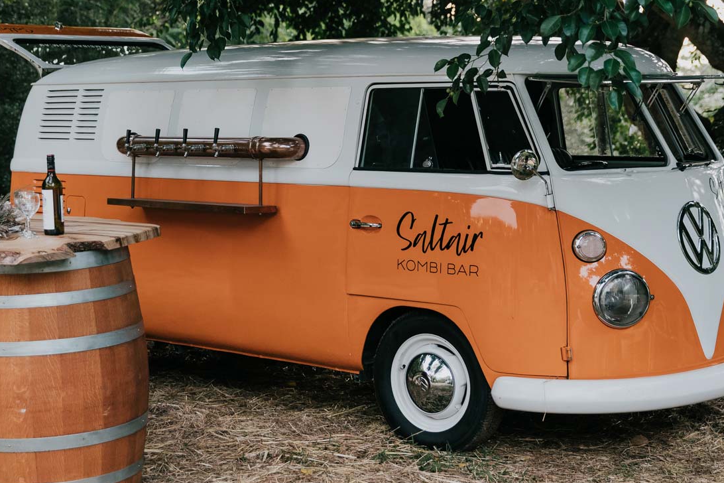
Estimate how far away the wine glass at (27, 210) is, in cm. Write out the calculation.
Edge pixels: (27, 189), (23, 236)
Physical size: about 20.4 cm
Apparent size = sqrt((27 - 23)^2 + (236 - 189)^2) = 47 px
Focal length: about 1110 px
Distance = focal length * physical size / apparent size = 1110 * 20.4 / 47 = 481.8 cm
